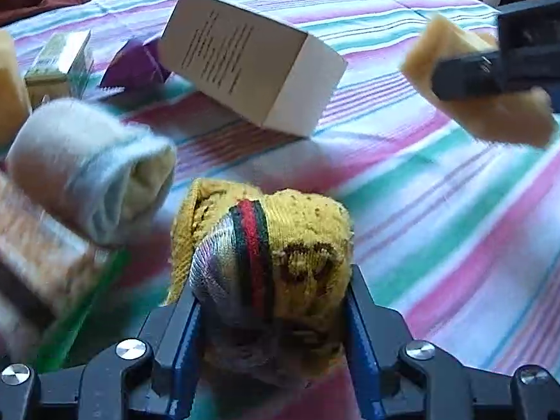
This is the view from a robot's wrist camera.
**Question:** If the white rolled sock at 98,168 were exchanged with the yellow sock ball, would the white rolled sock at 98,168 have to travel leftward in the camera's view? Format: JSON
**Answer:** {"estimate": "no"}

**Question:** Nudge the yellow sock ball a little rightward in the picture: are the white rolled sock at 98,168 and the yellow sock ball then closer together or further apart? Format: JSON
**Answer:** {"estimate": "further apart"}

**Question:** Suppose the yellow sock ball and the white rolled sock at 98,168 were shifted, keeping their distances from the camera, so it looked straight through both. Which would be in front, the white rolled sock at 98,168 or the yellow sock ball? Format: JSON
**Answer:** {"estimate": "the yellow sock ball"}

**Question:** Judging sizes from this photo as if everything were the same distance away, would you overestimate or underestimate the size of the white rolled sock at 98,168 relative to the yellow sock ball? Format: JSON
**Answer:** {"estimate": "underestimate"}

